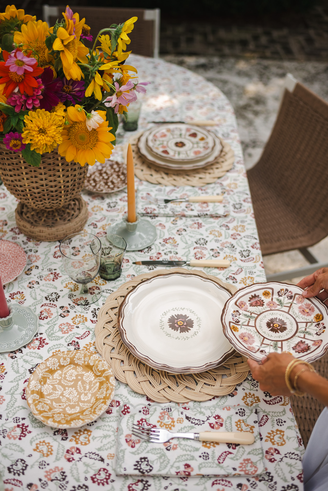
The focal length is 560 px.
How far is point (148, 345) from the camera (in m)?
1.16
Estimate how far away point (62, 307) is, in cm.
125.3
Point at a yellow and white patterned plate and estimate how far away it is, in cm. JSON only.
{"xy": [71, 389], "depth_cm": 109.2}
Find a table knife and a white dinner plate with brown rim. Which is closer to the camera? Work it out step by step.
Table knife: pixel (189, 263), depth: about 135.4 cm
White dinner plate with brown rim: pixel (175, 323), depth: about 121.5 cm
Comparison: 121.5 < 135.4
Answer: white dinner plate with brown rim
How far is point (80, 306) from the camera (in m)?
1.25
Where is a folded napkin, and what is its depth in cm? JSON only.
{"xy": [186, 448], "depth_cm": 103.0}
